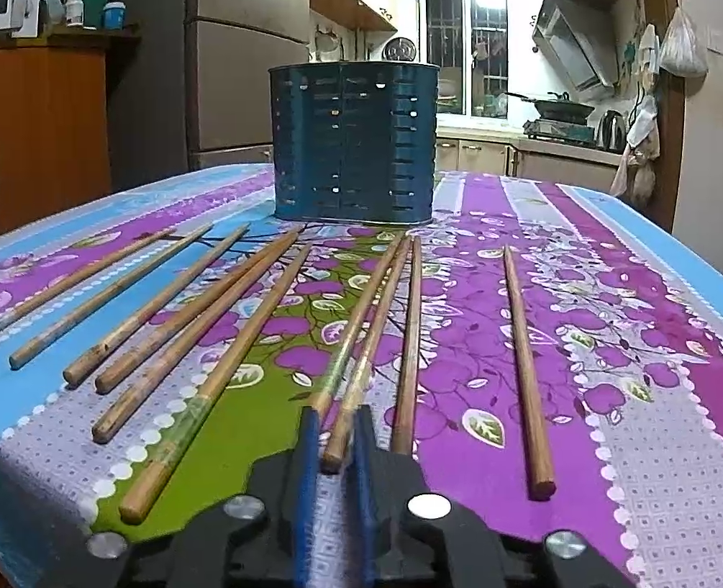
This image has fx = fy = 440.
If you measured straight from pixel (202, 227) to pixel (11, 386) with a ruler, what would you get (millimetres)? No need to be exact. Tell me briefly.
Answer:
A string stretched from pixel (202, 227) to pixel (11, 386) would measure 246 mm.
If you measured straight from pixel (401, 206) to pixel (647, 189) with a ruler, what would you get (millimetres)? No need to be exact. Tell me briefly.
Answer:
A string stretched from pixel (401, 206) to pixel (647, 189) would measure 1394 mm.
If you measured straight from pixel (122, 79) to pixel (534, 457) with a ruler, what would you get (millimetres)? No need to be exact. Tell me briefly.
Answer:
A string stretched from pixel (122, 79) to pixel (534, 457) would measure 1325 mm.
From this vantage point, how far off is pixel (122, 79) (millimetres)? No need to be exact. Tell me briefly.
Answer:
Pixel (122, 79) lies at roughly 1011 mm from the camera.
Which lies at a shorter distance from the camera: pixel (11, 386) or pixel (534, 457)? Tell me briefly.
Answer:
Pixel (11, 386) and pixel (534, 457) differ in depth, and the closer of them is pixel (534, 457).
